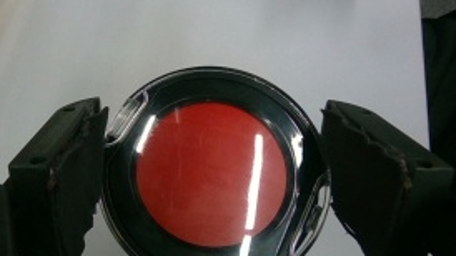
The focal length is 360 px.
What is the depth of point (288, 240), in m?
0.080
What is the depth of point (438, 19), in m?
0.359
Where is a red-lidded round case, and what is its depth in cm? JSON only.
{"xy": [208, 178], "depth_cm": 8.6}
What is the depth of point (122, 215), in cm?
8.1
